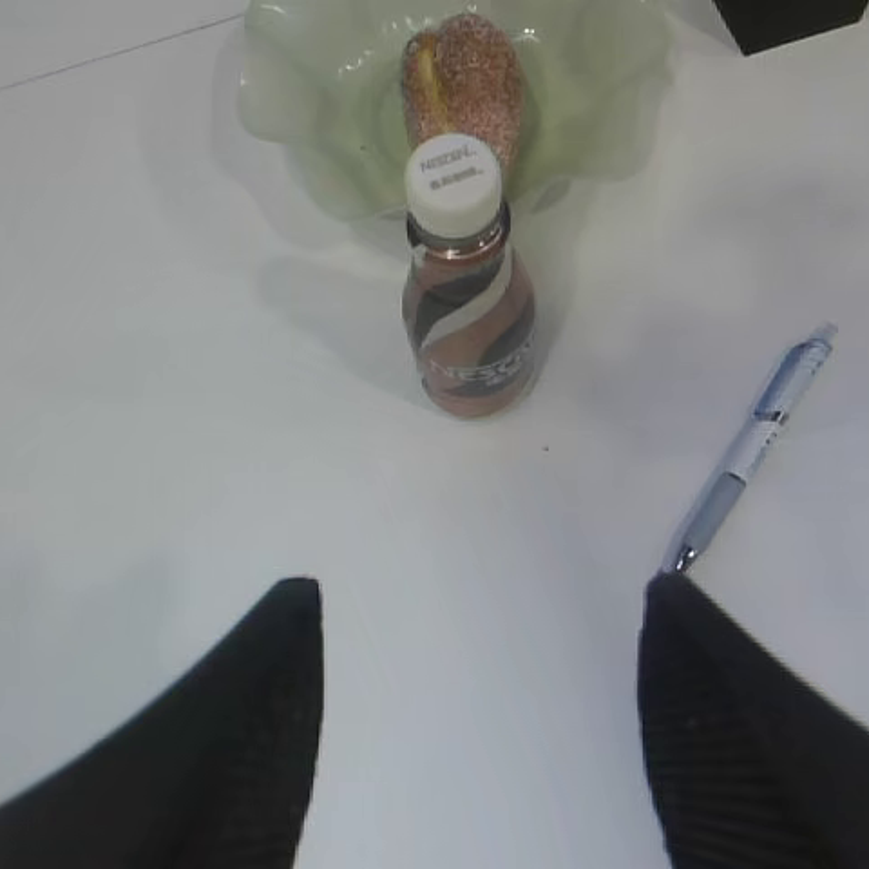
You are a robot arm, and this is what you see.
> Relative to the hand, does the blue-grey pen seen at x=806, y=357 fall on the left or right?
right
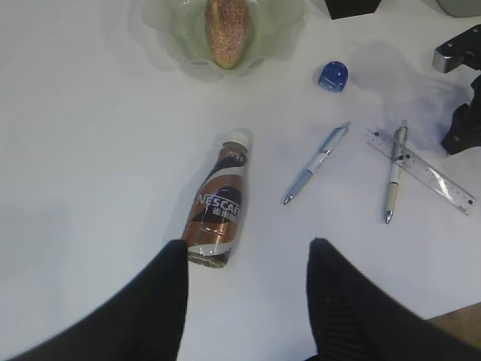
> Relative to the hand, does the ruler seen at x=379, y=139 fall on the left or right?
right
